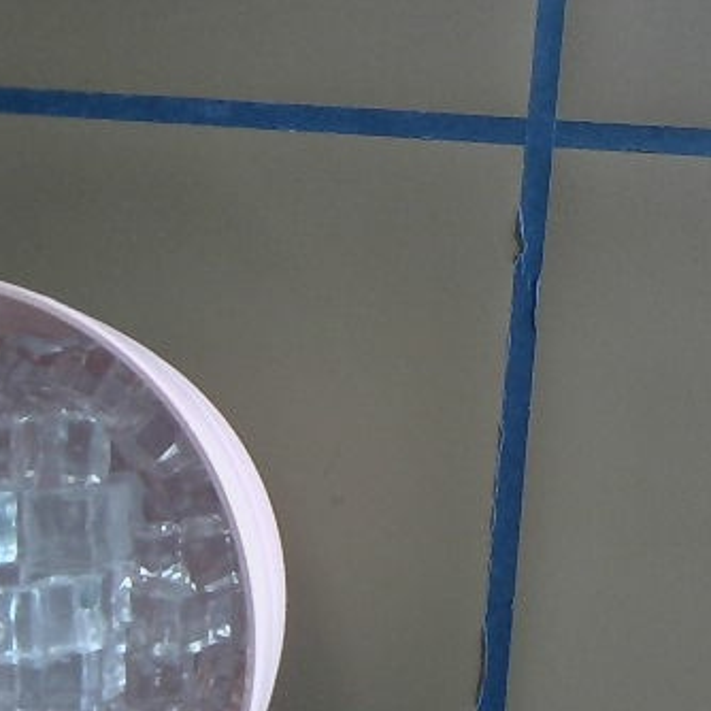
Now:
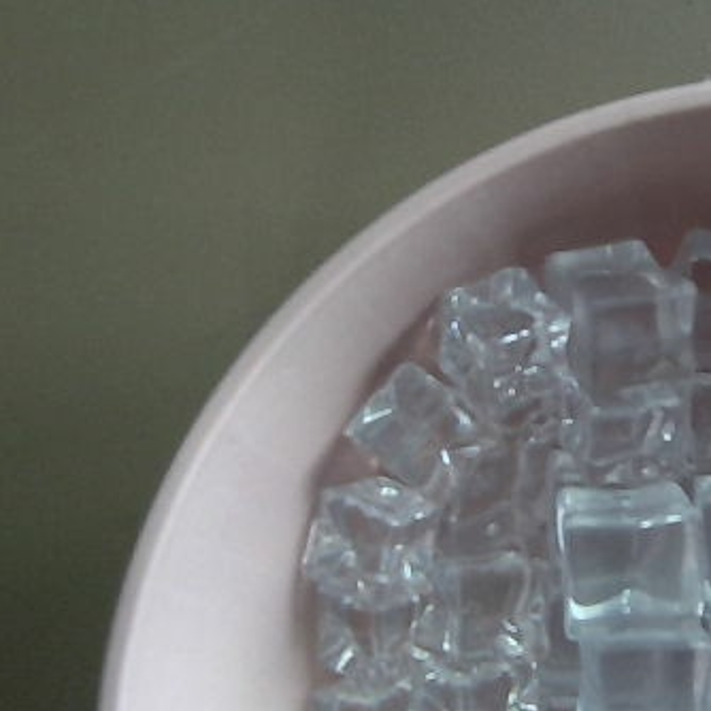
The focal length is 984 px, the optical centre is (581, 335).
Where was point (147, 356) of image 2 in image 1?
out of view
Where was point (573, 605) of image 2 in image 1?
out of view
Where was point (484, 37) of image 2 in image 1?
out of view
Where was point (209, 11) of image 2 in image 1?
out of view
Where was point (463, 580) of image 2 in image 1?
out of view
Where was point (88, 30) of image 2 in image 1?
out of view
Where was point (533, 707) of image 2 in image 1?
out of view
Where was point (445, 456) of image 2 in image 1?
out of view
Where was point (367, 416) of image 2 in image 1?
out of view
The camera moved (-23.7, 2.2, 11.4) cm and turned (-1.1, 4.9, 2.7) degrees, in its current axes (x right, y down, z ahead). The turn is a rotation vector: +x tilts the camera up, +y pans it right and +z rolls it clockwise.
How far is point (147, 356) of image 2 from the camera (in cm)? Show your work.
Same point in image 1: out of view, so can't triangulate
Depth by eye ≈ 23.8 cm
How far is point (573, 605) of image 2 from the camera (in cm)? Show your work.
Same point in image 1: out of view, so can't triangulate
Depth by eye ≈ 17.6 cm
